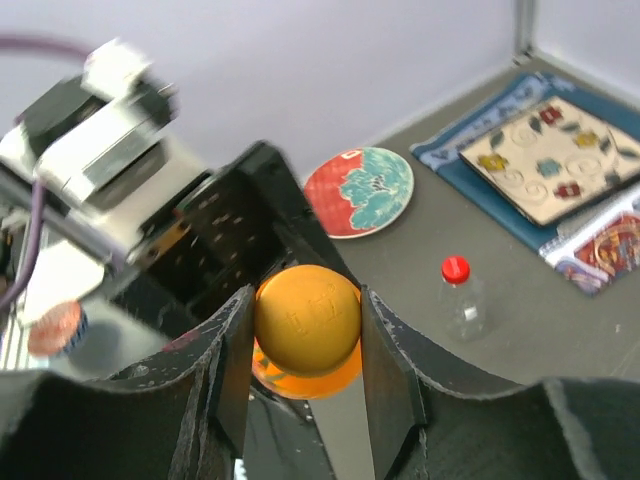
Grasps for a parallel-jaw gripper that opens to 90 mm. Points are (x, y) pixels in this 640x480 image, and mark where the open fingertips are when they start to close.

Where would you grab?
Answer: [[427, 273], [489, 289]]

